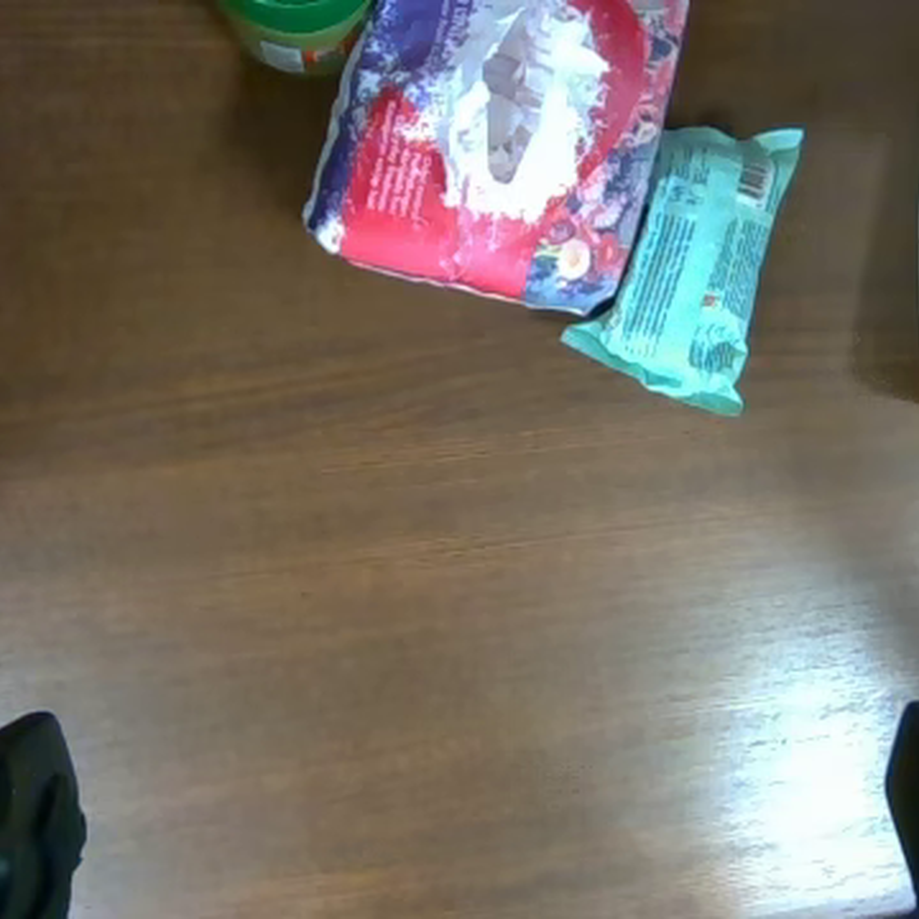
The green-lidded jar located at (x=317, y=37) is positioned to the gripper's left.
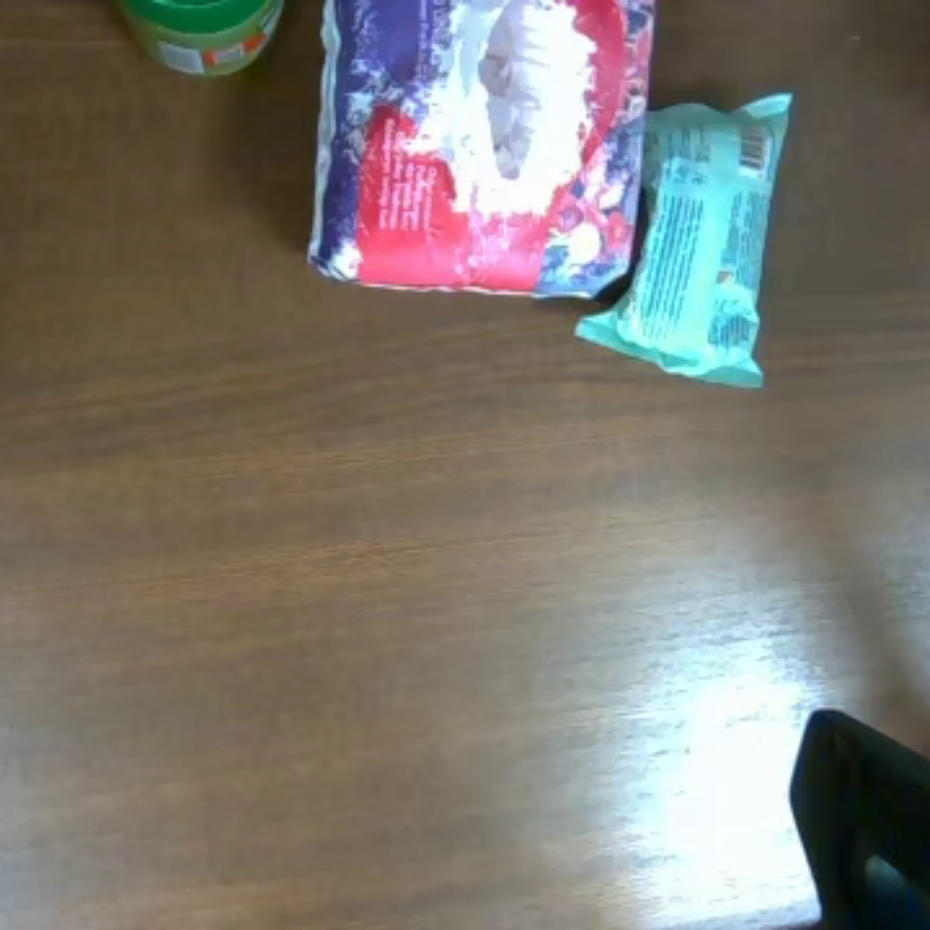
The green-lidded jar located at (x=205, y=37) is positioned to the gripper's left.
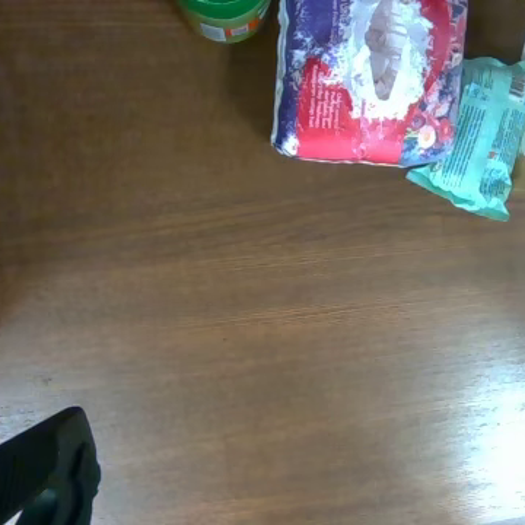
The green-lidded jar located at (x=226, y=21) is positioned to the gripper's left.
